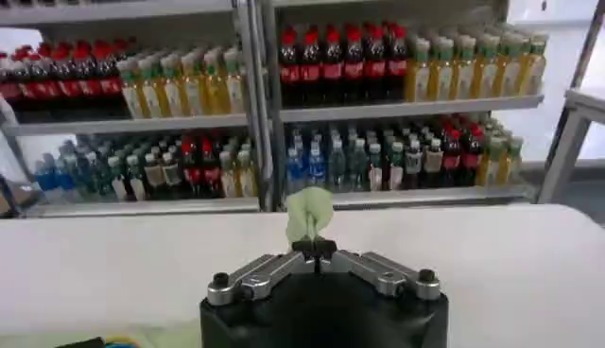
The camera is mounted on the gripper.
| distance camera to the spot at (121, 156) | 120.1 centimetres |
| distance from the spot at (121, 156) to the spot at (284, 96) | 67.8 centimetres |
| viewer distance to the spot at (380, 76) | 103.0 centimetres |
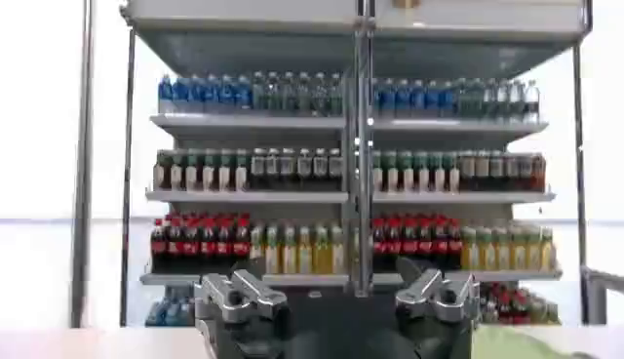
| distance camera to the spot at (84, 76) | 196.6 centimetres |
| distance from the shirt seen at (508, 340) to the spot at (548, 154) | 199.5 centimetres |
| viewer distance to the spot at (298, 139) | 169.8 centimetres |
